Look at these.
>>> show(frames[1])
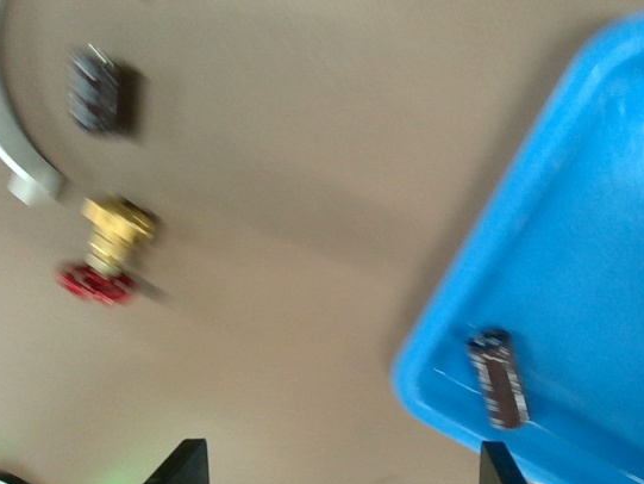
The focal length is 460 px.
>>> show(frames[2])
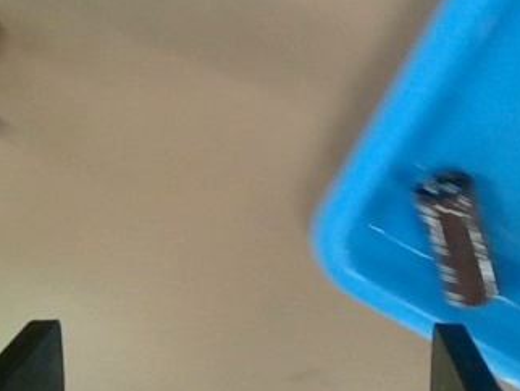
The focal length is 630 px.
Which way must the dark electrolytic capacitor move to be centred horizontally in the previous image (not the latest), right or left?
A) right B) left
B

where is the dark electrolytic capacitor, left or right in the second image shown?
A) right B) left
A

